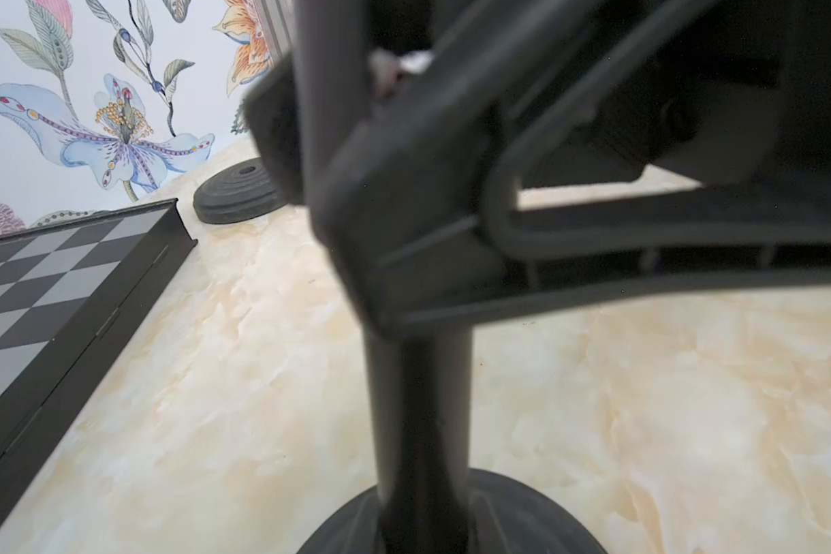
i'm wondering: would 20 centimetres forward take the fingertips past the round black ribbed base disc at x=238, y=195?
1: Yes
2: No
2

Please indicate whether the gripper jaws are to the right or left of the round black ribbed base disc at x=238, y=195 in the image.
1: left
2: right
2

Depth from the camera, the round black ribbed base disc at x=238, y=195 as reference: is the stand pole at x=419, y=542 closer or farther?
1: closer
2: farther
1

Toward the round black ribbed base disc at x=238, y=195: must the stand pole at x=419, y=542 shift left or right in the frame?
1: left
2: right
1

